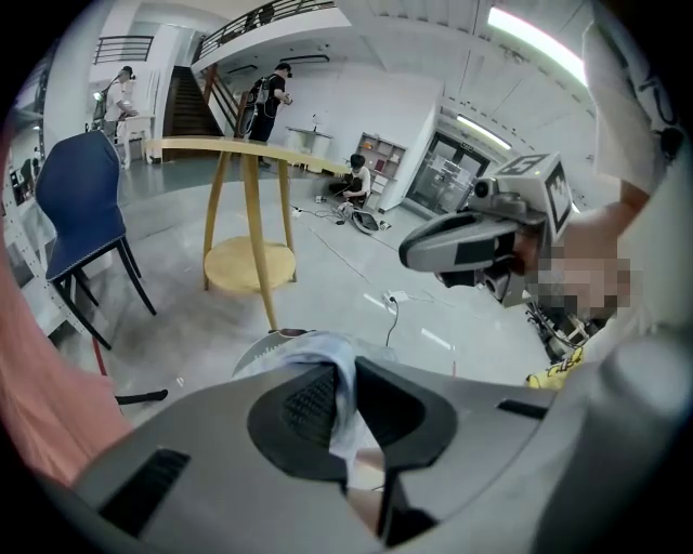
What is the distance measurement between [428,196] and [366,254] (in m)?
4.732

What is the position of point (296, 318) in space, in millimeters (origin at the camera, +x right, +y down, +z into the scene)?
(-256, 216, 807)

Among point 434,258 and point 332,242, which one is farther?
point 332,242

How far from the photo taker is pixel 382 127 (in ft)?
7.638

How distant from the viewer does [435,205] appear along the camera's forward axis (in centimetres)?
475.5

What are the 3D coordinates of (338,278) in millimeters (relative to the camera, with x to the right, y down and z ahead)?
(-53, 13, 1155)

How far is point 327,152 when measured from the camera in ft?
9.308

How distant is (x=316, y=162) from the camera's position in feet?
0.854

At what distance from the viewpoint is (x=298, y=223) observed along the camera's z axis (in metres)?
1.614

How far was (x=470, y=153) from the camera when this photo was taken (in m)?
3.510

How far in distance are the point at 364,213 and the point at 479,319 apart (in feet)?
6.026

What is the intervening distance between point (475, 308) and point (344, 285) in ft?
4.932

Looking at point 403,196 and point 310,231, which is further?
point 403,196

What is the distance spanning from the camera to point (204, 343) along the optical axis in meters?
0.542

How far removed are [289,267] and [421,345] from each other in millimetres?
881

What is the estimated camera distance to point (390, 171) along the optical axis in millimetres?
2652

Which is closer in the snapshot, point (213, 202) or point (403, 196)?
point (213, 202)

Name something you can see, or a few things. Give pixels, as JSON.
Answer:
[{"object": "blue chair", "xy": [81, 207]}, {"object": "fabric", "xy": [347, 380]}]
